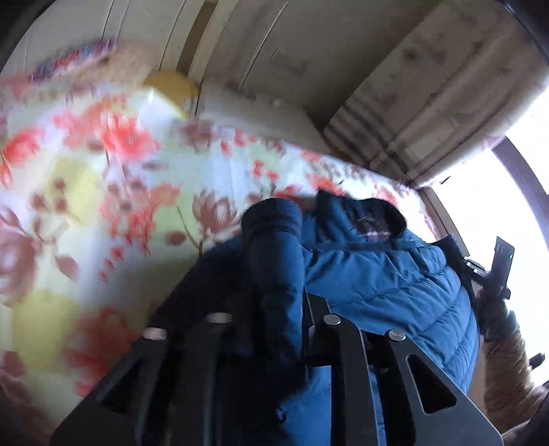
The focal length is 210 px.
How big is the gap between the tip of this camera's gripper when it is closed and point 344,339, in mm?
68

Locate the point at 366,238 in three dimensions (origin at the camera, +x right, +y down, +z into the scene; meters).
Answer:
(0.111, 0.015, 0.245)

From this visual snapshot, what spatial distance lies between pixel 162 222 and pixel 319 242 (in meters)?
0.153

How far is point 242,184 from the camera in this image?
0.789 feet

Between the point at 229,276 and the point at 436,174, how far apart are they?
67.4 centimetres

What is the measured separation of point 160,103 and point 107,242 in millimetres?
219

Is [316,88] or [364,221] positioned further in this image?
[316,88]

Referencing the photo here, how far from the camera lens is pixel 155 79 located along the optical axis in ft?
1.782

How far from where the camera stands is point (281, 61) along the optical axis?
739 mm

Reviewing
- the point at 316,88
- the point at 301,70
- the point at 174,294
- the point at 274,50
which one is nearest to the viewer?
the point at 174,294

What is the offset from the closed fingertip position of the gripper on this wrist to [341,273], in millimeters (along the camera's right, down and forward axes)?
(58, 6, 46)

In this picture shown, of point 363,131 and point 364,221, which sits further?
point 363,131

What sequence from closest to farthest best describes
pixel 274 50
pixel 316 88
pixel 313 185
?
pixel 313 185 < pixel 274 50 < pixel 316 88

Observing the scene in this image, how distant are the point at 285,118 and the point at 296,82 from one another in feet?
0.920

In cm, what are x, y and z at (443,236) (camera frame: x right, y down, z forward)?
(55.6, 3.3, 54.4)

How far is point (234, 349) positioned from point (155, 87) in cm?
79.7

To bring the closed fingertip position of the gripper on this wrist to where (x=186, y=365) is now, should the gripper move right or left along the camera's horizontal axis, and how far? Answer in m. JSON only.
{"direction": "left", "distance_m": 0.028}

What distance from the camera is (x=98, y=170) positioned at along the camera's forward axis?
137 millimetres

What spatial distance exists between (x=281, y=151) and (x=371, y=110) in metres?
0.676

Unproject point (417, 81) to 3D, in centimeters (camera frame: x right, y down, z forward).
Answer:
(58.5, -60.2, 56.8)

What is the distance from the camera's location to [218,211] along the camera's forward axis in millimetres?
204

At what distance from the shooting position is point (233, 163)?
0.831 ft

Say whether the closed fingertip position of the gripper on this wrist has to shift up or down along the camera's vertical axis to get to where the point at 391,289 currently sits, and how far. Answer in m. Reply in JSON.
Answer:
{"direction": "down", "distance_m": 0.035}

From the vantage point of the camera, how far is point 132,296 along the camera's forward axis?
0.124 meters

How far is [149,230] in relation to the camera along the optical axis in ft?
0.517

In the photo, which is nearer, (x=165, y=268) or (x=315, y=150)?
(x=165, y=268)

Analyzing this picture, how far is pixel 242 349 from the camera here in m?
0.069
